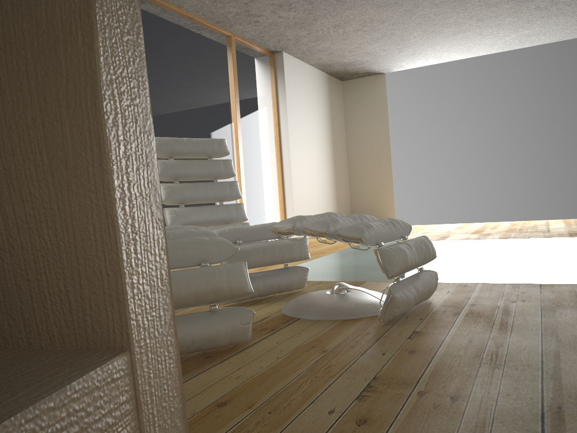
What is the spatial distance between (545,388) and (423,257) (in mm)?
959

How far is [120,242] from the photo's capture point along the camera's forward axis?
238mm

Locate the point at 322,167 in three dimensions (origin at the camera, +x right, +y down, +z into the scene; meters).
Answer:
(0.49, -0.51, 7.35)

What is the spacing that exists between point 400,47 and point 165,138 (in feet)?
14.7

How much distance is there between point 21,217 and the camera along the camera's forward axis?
0.25 meters

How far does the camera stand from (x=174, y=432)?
28 centimetres

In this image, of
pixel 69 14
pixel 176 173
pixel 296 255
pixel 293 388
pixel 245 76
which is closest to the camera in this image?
pixel 69 14

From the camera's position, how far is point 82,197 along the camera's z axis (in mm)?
240

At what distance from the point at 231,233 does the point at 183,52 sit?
2.91m

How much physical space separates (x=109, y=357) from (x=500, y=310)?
2078 mm

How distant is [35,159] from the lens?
24 centimetres

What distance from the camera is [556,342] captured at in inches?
62.5

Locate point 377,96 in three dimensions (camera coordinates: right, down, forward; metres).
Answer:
(1.44, -1.70, 8.06)

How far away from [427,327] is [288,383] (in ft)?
2.30

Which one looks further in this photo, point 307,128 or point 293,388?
point 307,128

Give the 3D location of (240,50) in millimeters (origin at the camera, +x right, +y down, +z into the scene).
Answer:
(-561, -1757, 5812)

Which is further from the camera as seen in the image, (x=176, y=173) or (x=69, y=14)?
(x=176, y=173)

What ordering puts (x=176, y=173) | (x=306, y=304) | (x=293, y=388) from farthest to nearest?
(x=176, y=173), (x=306, y=304), (x=293, y=388)

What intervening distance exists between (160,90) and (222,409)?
3.77 m

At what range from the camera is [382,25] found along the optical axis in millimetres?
5736

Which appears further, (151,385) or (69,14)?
(151,385)

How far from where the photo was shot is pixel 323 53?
666cm

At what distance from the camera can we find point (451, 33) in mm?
6201
